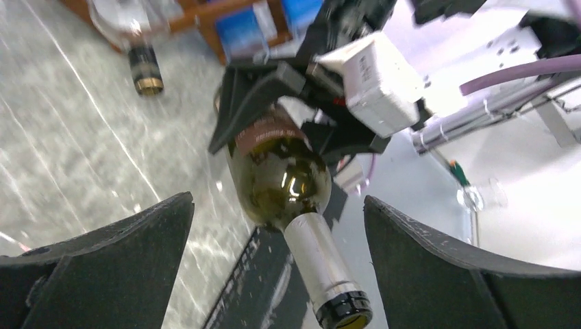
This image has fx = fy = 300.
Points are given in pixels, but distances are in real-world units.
[INFO] point (362, 135) / point (269, 134) distance: 8.1 centimeters
[INFO] point (360, 309) vs point (362, 135) farther: point (362, 135)
[INFO] spatial distance point (438, 23) to point (218, 80): 47.3 centimeters
